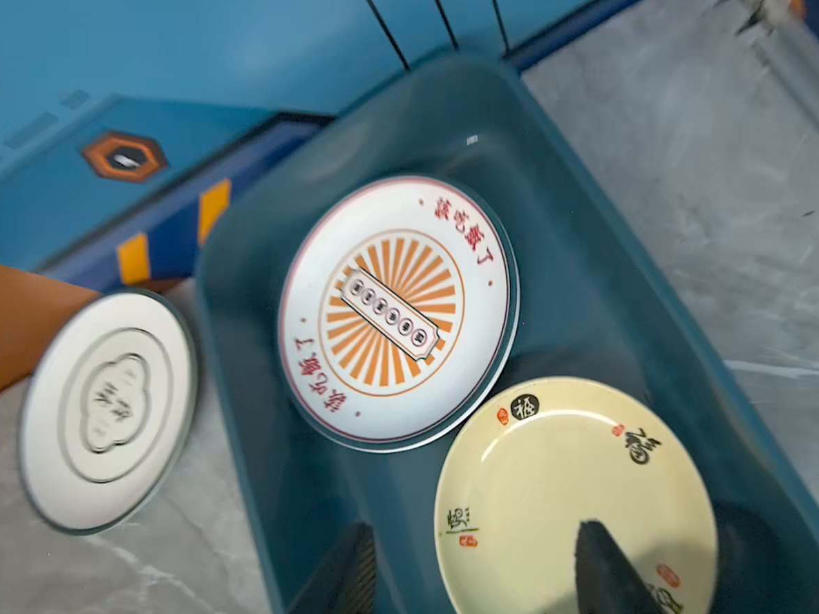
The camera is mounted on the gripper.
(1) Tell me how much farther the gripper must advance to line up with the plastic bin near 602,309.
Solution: Approximately 7.7 in.
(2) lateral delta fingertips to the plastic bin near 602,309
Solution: Looks like 3.1 in right.
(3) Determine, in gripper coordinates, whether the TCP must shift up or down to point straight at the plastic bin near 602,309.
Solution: Move the gripper down.
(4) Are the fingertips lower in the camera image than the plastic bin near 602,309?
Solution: Yes.
